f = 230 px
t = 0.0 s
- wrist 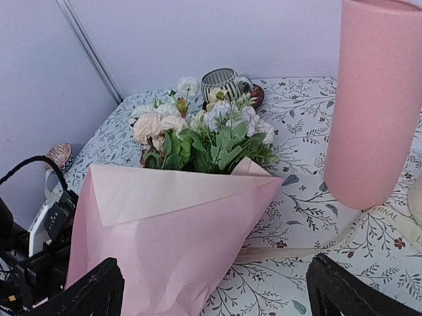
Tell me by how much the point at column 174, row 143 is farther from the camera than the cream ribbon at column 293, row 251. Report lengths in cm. 11
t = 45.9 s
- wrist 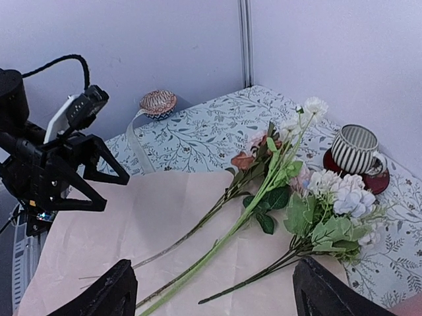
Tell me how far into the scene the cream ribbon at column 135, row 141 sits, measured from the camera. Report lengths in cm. 59
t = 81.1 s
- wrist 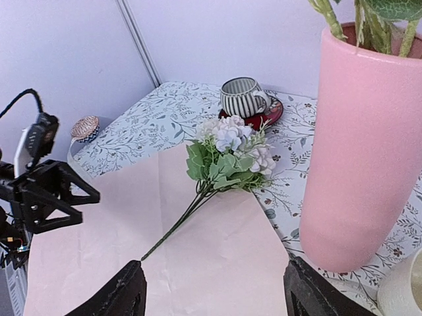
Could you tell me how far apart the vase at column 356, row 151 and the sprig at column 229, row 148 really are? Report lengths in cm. 22
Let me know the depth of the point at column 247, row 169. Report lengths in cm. 34
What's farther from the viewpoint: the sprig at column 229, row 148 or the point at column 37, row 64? point at column 37, row 64
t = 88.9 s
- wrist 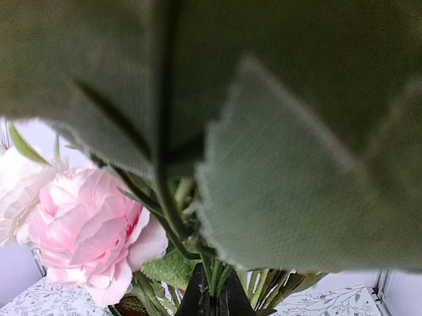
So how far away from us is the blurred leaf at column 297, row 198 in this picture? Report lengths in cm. 5
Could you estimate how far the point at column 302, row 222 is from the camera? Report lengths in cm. 5
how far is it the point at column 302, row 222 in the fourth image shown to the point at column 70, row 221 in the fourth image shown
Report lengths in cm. 8
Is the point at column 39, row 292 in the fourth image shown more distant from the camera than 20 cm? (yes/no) yes
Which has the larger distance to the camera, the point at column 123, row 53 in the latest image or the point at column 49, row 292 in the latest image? point at column 49, row 292 in the latest image
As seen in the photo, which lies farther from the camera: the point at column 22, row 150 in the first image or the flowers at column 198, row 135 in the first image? point at column 22, row 150 in the first image
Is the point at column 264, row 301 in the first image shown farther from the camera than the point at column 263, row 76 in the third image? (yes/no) no
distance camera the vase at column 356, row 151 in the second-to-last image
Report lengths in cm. 12
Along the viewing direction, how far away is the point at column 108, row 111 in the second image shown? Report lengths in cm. 64
